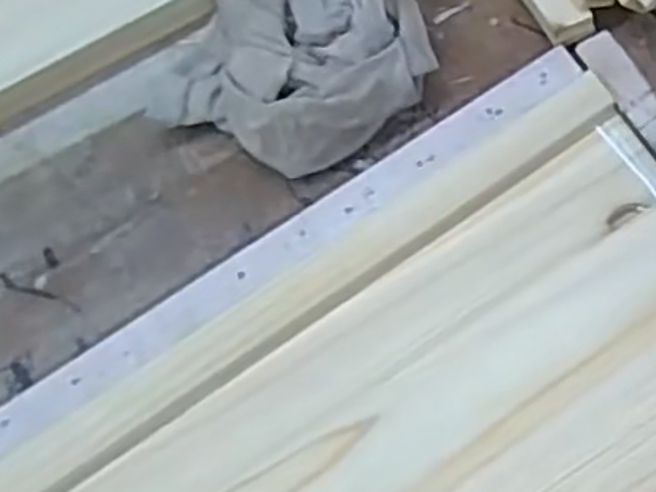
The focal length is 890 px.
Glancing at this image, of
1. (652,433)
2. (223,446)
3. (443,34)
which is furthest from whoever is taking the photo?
(443,34)

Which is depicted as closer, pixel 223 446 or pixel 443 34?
pixel 223 446

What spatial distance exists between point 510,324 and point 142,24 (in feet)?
1.089

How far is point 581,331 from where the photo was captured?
1.597 ft

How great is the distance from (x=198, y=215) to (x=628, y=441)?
0.281 meters

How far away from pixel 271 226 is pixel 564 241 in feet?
0.565

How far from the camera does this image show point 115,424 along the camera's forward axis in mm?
513

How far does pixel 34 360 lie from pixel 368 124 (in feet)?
0.740

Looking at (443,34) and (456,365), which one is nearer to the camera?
(456,365)

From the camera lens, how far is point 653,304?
1.565ft

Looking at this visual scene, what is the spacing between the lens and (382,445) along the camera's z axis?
0.487m

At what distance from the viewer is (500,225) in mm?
507

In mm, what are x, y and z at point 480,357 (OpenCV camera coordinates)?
(84, 60, 489)

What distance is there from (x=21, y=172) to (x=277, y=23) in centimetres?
18.5

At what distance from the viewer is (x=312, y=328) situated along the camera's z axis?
0.511m

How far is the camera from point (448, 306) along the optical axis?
0.496 m

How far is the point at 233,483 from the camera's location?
498 millimetres

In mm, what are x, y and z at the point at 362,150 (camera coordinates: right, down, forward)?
(23, -59, 555)

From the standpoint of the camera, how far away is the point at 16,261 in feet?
1.906

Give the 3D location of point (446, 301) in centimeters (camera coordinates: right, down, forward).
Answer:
(6.7, 3.0, 49.7)

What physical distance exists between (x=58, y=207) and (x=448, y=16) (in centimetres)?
26.4

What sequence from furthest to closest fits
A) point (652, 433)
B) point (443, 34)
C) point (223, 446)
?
point (443, 34), point (223, 446), point (652, 433)
